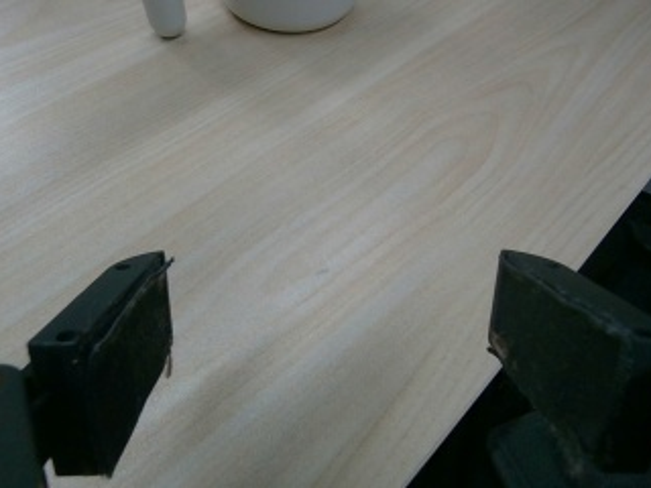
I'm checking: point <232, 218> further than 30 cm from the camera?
No.

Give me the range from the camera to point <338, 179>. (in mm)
166 mm.

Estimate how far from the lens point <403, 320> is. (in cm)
13.8 cm.

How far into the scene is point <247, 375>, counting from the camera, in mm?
123 mm.

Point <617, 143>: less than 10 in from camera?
Yes.

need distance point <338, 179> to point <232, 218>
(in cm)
4.3 cm.

